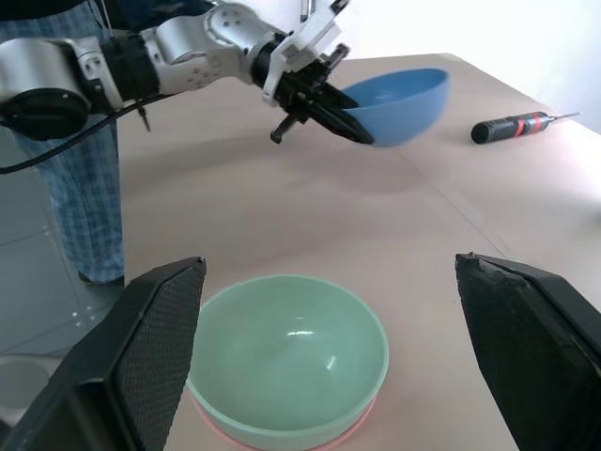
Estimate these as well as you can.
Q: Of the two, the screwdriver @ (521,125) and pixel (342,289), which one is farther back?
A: Of the screwdriver @ (521,125) and pixel (342,289), the one with the larger depth is the screwdriver @ (521,125).
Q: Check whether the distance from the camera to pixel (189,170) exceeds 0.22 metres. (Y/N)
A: Y.
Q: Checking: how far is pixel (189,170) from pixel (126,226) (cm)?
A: Going straight from pixel (189,170) to pixel (126,226) covers 11.4 centimetres.
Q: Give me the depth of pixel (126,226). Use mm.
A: From the viewpoint of this photo, pixel (126,226) is 395 millimetres away.
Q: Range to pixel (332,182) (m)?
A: Pixel (332,182) lies at roughly 0.473 metres from the camera.
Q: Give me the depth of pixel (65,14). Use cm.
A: The distance from the camera to pixel (65,14) is 64.6 centimetres.
